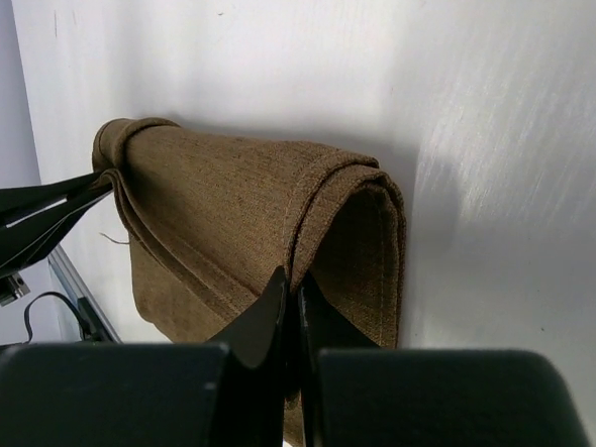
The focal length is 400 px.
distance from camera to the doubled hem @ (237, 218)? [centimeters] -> 16.8 cm
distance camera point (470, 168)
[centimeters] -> 11.8 cm
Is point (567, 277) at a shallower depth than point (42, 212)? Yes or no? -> yes
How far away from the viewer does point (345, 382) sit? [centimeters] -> 3.2 cm
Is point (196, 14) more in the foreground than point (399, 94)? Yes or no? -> no
